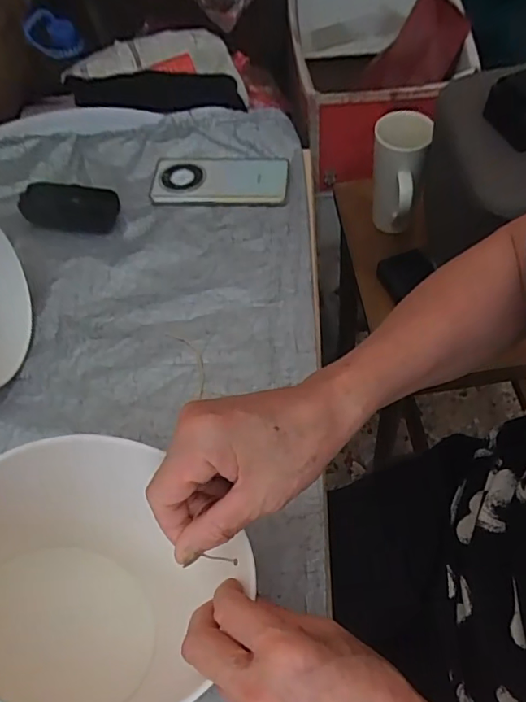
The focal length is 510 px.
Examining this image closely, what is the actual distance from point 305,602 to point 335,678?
156 millimetres

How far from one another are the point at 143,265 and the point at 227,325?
4.91 inches

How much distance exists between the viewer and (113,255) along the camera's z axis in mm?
622

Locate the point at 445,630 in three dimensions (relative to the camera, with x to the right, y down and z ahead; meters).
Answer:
(0.143, 0.220, 0.344)

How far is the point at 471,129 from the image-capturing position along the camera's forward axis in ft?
2.562

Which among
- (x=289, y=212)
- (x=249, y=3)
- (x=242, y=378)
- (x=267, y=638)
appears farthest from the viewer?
(x=249, y=3)

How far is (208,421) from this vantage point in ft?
0.857

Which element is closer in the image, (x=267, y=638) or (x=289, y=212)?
(x=267, y=638)

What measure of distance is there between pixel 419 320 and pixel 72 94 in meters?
0.899

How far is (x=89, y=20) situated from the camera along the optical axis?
4.547 ft

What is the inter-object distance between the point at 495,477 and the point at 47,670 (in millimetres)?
362

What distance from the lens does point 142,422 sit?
48.8 centimetres

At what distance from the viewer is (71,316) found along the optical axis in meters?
0.576

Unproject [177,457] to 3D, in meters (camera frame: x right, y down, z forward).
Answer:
(-0.043, 0.059, 0.260)

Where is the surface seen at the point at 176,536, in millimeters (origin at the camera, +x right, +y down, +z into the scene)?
(-50, 111, 282)

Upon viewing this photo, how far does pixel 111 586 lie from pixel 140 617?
0.107 feet

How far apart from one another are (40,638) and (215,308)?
0.354 meters

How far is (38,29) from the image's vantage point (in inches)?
50.68

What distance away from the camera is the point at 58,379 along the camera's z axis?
1.731ft

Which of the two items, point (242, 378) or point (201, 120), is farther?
point (201, 120)

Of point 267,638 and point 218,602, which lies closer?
point 267,638

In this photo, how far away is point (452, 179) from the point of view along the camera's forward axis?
0.805m

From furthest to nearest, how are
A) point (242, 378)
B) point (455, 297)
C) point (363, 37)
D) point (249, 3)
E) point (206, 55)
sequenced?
point (363, 37), point (249, 3), point (206, 55), point (242, 378), point (455, 297)
